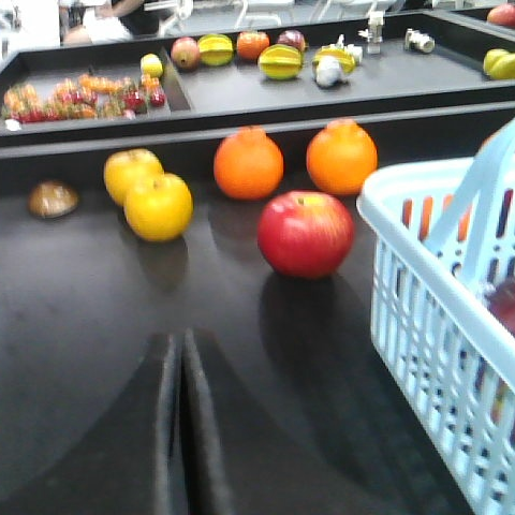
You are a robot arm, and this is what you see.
Q1. Report the vector from the camera to the dark red apple as three numbers in centimetres, with axes x right, y down, z forward.
A1. (1.1, -49.3, 142.0)

